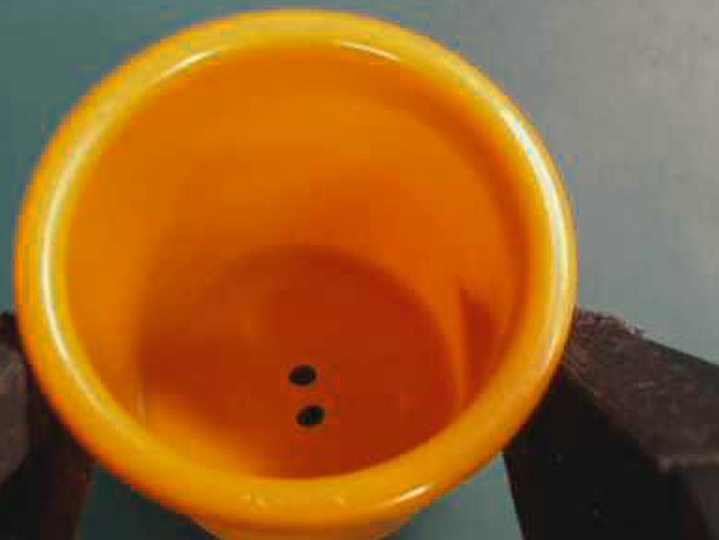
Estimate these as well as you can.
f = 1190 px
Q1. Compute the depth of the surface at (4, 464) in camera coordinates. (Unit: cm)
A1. Depth: 10.8 cm.

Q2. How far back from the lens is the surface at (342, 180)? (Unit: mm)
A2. It's roughly 150 mm from the lens.

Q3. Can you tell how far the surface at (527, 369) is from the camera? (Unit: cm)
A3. 11.3 cm, roughly.

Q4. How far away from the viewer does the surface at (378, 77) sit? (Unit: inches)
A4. Roughly 5.2 in.

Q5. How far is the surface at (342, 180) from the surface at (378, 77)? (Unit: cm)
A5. Somewhere around 2.2 cm.

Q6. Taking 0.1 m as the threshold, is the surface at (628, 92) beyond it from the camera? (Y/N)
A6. Y

